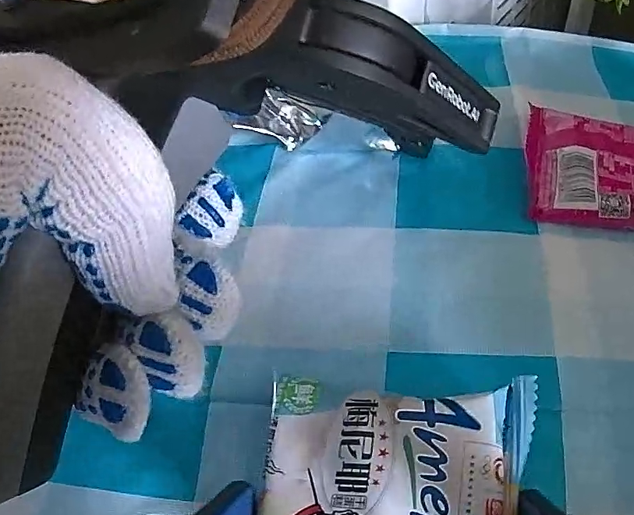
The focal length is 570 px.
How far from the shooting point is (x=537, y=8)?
529 millimetres

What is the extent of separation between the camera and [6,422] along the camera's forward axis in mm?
108

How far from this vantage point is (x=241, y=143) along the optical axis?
27.1cm

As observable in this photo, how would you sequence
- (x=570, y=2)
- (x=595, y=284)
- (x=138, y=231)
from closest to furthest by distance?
(x=138, y=231) → (x=595, y=284) → (x=570, y=2)

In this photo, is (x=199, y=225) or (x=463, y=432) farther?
(x=199, y=225)

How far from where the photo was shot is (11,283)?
4.10 inches

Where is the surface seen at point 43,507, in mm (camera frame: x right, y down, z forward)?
(-96, 80, 169)

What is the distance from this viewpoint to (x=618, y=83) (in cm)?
28.5

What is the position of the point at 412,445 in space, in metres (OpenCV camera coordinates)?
(0.022, 0.043, 0.128)

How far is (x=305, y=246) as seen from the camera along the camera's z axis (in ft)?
0.729

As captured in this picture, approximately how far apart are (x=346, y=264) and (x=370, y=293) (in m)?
0.016

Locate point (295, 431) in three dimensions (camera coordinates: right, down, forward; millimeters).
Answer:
(-6, 42, 136)

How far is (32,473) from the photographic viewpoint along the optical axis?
0.387 ft

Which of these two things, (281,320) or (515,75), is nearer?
(281,320)

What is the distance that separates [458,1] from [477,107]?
0.264 meters

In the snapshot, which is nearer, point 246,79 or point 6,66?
point 6,66

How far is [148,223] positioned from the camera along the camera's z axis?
111 millimetres

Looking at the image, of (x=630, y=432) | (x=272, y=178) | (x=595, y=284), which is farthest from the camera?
(x=272, y=178)

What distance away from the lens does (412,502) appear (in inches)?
4.73

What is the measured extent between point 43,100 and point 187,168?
0.068m

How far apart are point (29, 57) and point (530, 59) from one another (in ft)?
0.925

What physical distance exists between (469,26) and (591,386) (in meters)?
0.241

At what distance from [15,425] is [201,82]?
89mm
